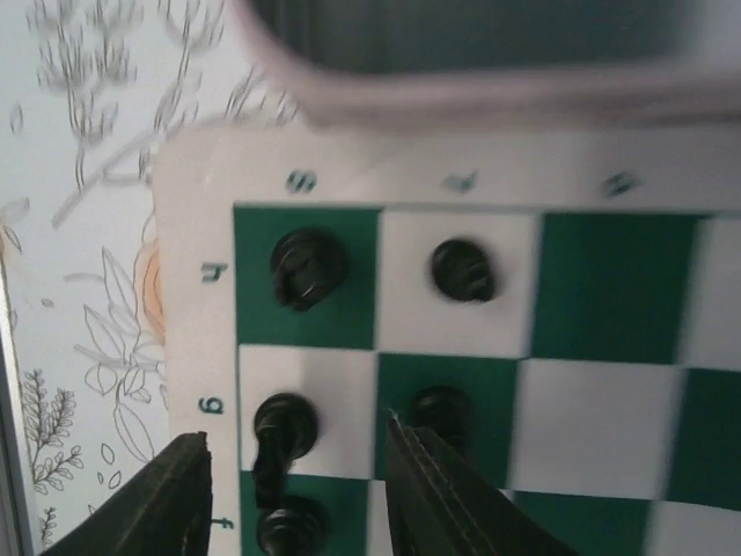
(1) What depth does the camera see the board at column 615, row 364 at? Report lengths in cm. Leave out the unit.
Solution: 12.2
(2) Sideways and up-down adjustment to point the claw at the board at column 615, row 364? Report lengths in cm.
Solution: right 7.6, then up 0.1
